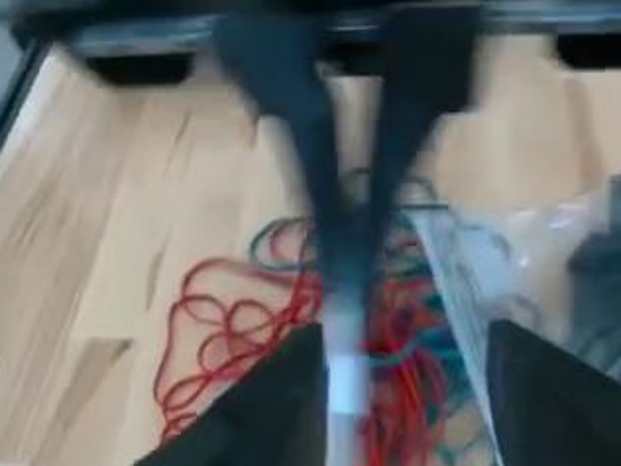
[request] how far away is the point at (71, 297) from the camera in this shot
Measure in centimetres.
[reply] The depth is 39.5 centimetres.
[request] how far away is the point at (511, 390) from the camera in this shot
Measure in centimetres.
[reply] The depth is 9.0 centimetres.
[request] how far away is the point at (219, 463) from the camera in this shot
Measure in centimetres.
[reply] The depth is 6.1 centimetres.
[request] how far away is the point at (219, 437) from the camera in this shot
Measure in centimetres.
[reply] The depth is 6.6 centimetres.
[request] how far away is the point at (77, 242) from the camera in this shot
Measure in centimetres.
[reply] The depth is 41.8 centimetres.
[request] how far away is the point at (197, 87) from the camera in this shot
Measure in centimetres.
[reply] The depth is 48.9 centimetres.
